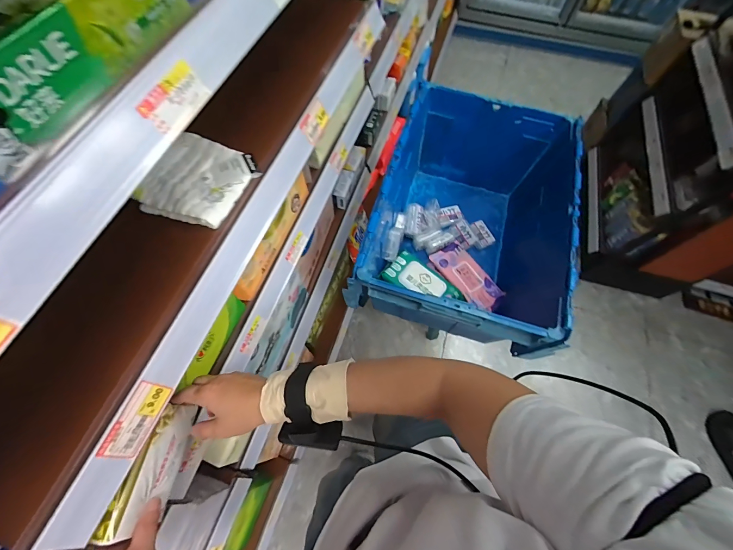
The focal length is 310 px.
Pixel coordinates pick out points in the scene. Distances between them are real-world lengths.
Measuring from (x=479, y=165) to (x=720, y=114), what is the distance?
0.647 m

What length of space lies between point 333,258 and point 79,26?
0.717 meters

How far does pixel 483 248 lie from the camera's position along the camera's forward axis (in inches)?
38.07

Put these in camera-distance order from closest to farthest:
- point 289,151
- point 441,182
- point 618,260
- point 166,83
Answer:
point 166,83, point 289,151, point 441,182, point 618,260

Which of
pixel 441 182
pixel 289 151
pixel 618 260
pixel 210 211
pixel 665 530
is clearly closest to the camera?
pixel 665 530

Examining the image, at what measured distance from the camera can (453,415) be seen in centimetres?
29.1

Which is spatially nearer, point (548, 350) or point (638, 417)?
point (548, 350)

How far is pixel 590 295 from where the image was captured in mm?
1389

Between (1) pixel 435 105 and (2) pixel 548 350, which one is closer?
(2) pixel 548 350

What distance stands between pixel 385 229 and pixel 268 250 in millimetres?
332

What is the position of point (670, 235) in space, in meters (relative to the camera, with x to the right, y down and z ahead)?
(1.080, -0.140, 1.110)

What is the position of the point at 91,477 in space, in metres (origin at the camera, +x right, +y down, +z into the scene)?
(-0.254, 0.187, 0.289)

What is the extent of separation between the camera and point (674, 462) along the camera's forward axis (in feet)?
0.548

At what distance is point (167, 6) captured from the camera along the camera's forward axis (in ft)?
0.820

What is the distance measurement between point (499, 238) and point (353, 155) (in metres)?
0.530

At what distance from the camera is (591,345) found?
130.3cm

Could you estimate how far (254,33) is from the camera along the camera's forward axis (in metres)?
0.314

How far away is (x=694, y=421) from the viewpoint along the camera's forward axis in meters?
1.095

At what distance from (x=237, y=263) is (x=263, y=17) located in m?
0.267

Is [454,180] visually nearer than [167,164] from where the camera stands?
No

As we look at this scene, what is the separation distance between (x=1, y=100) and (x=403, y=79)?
132.9 centimetres

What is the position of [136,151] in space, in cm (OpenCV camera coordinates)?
(-17.0, -9.1, 23.2)

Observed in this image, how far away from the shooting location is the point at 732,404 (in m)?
1.106
